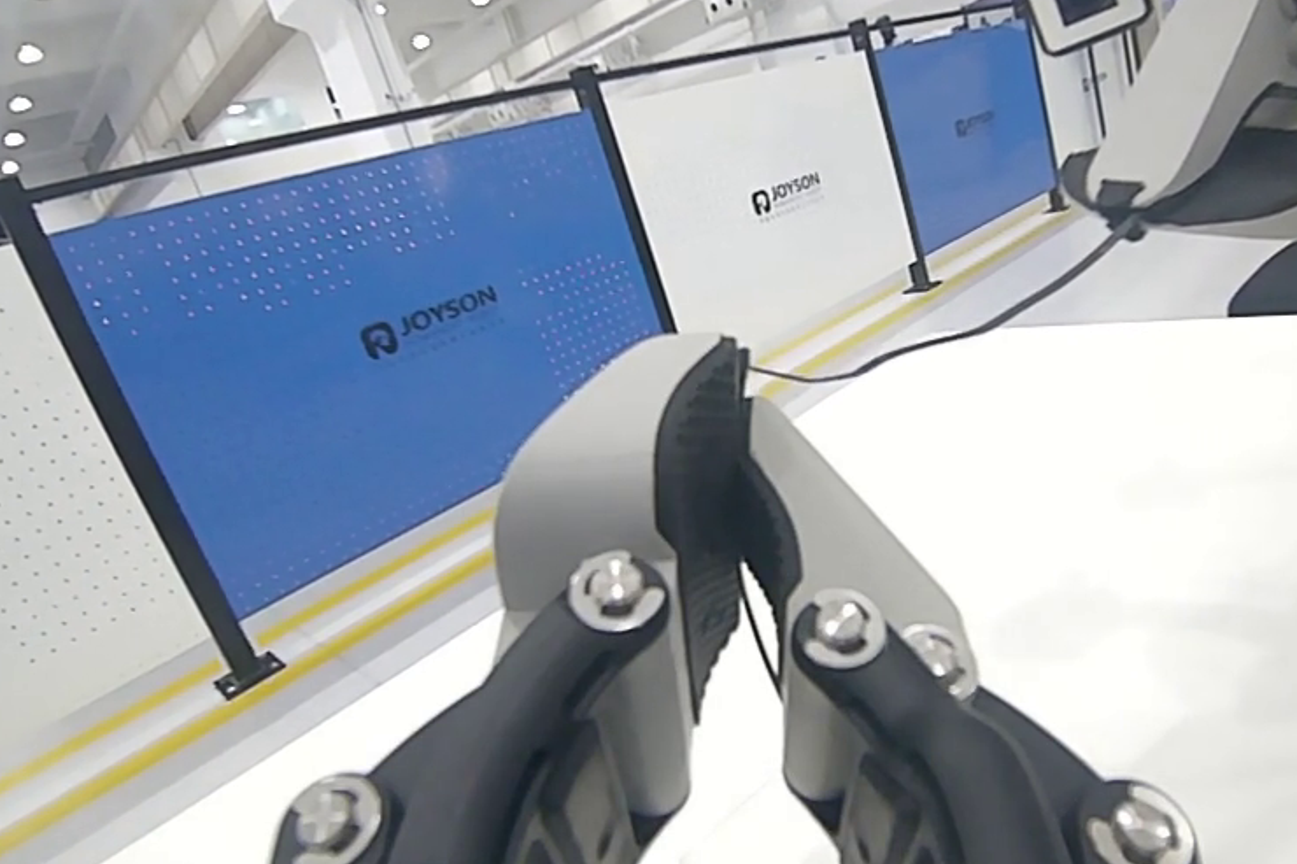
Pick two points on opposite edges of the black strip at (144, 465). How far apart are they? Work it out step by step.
Actual size: about 115.2 cm
Edges: (2, 179), (253, 683)
Size in the image = sqrt((253 - 2)^2 + (683 - 179)^2) = 563 px
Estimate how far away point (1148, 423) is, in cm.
50.0
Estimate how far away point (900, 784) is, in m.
0.077
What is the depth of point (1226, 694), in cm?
28.7
